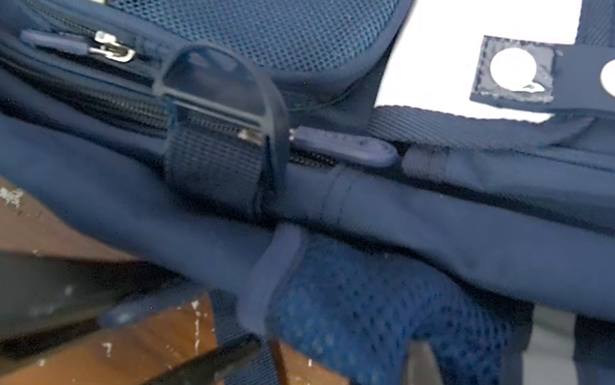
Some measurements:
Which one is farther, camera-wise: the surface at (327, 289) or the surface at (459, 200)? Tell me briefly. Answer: It's the surface at (459, 200).
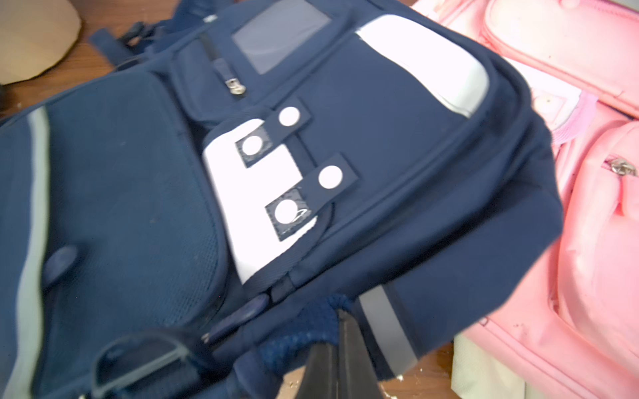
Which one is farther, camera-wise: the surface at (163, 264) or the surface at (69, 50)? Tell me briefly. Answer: It's the surface at (69, 50).
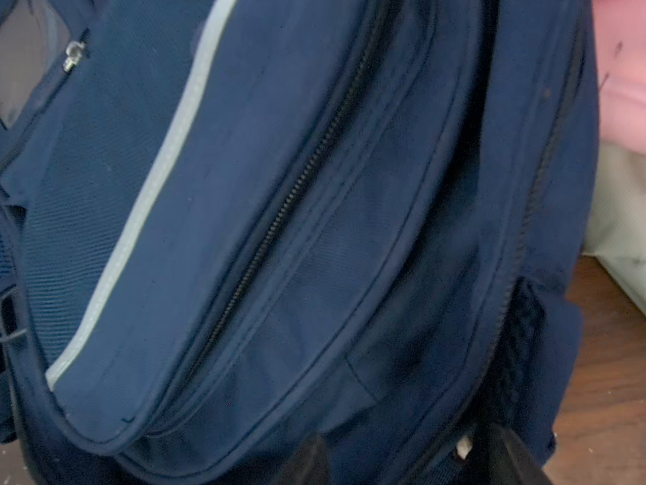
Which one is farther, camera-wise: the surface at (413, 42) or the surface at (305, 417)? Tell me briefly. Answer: It's the surface at (305, 417).
